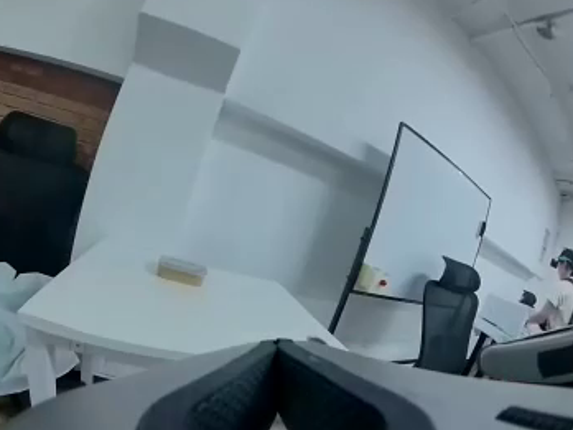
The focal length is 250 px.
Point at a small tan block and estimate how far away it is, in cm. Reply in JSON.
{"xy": [180, 275], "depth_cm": 75.4}
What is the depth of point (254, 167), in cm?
122.7
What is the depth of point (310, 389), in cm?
7.5
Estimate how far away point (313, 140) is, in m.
1.231
